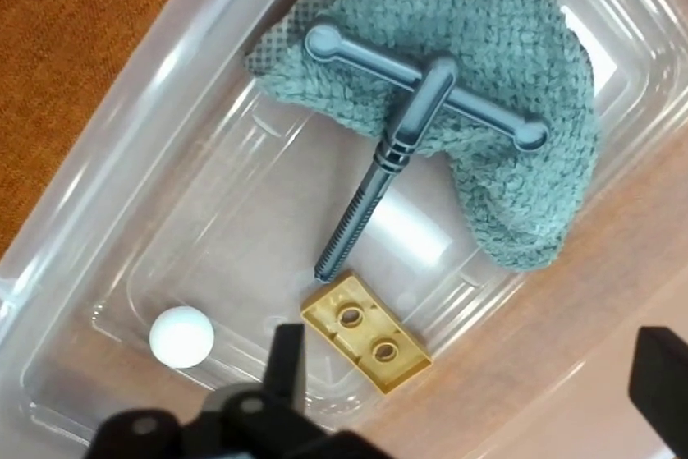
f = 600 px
Query: In image coordinates, is the yellow block at pixel (366,334) located right or left of the white ball?
Result: Right.
Query: Does the white ball measure over 2 centimeters across? True or false?
Result: True.
